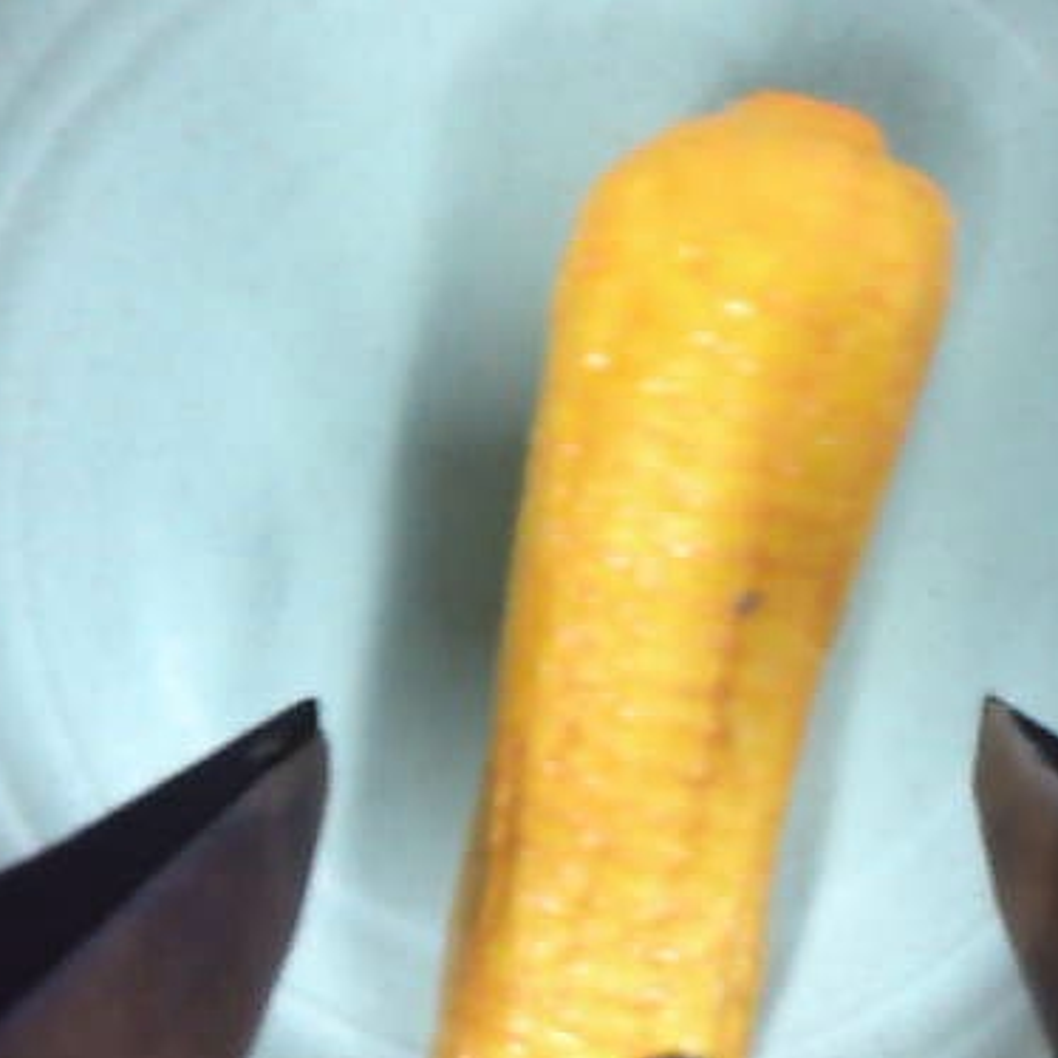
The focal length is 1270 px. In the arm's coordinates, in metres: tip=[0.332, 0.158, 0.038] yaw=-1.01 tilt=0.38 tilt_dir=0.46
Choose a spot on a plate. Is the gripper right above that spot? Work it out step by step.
Plate: at (171, 137)
Going straight down, the gripper lands at: (655, 731)
Gap right in the image ≈ -0.057 m
Gap up in the image ≈ 0.065 m
Image right, in the arm's axes = (cos(yaw), sin(yaw)) = (cos(-1.01), sin(-1.01)) = (0.532, -0.847)
Image up, in the arm's axes = (-sin(yaw), cos(yaw)) = (0.847, 0.532)
Move = gap right * image right + gap up * image up = -0.057 * (0.532, -0.847) + 0.065 * (0.847, 0.532) = (0.025, 0.083) m
New position = tip + move = (0.332, 0.158) + (0.025, 0.083) = (0.357, 0.241) m
Distance to move = sqrt(0.025^2 + 0.083^2) = 0.087 m
Lined up (within 0.02 m)? 0.087 >= 0.02, so no
